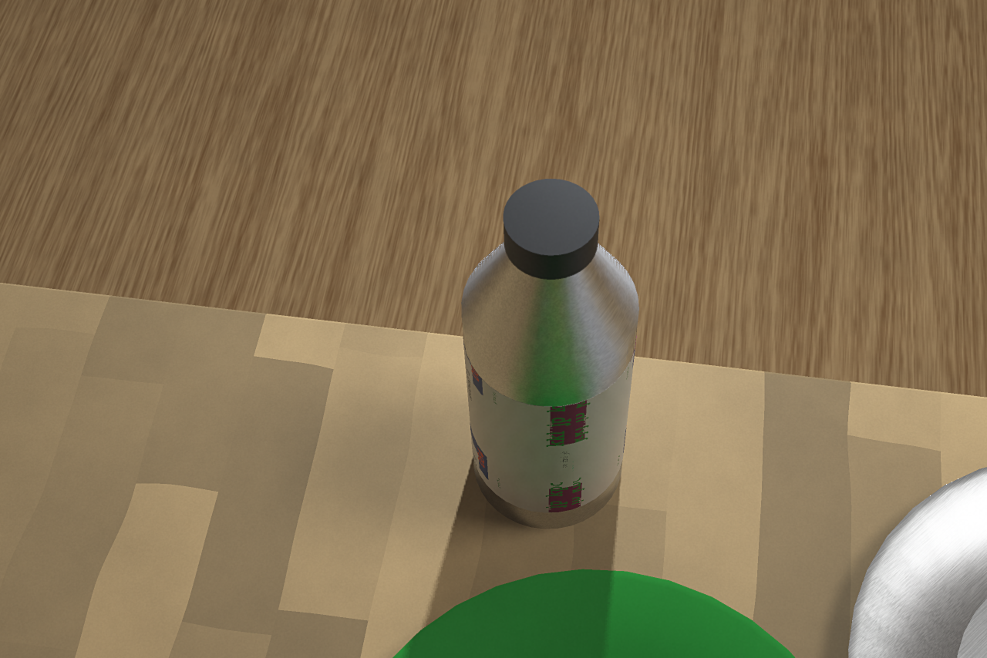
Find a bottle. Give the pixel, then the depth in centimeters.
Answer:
(549, 360), 46.0 centimeters

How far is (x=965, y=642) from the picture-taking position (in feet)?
1.727

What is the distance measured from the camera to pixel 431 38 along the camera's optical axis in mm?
1879

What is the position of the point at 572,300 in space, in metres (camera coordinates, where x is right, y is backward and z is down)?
(0.025, -0.451, -0.009)

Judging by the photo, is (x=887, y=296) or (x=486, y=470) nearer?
(x=486, y=470)

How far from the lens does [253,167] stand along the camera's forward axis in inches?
69.54

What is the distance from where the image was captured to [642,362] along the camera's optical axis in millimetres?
601

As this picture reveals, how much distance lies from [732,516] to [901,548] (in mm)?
66

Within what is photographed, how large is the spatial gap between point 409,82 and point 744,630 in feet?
4.618

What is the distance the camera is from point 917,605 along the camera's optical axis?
0.527 metres

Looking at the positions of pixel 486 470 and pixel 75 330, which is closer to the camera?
pixel 486 470

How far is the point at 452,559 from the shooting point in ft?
1.818

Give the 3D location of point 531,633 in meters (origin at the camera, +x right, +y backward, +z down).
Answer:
(0.014, -0.522, 0.113)

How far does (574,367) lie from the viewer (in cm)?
46.3

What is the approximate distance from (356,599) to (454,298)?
111.4cm

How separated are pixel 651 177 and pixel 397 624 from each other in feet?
4.132

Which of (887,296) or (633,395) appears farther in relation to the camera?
(887,296)

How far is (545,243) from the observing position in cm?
43.3
